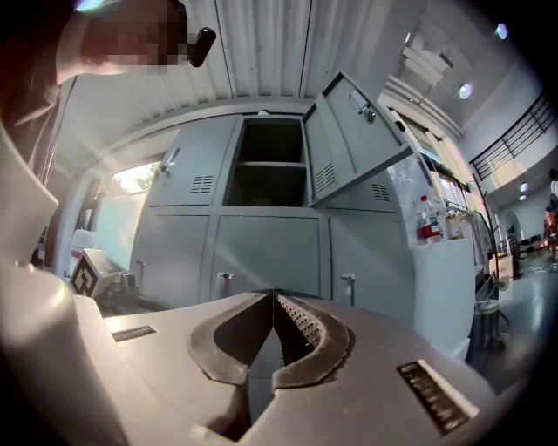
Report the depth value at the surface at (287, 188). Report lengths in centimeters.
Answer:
57.0 centimeters
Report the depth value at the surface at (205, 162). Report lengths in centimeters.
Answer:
39.7 centimeters
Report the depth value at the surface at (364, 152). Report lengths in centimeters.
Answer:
22.1 centimeters
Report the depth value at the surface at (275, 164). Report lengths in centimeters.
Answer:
46.1 centimeters
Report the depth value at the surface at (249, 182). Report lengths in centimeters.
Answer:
53.1 centimeters
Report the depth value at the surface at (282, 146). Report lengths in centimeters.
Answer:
59.5 centimeters
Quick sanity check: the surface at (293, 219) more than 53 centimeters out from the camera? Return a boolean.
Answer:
false
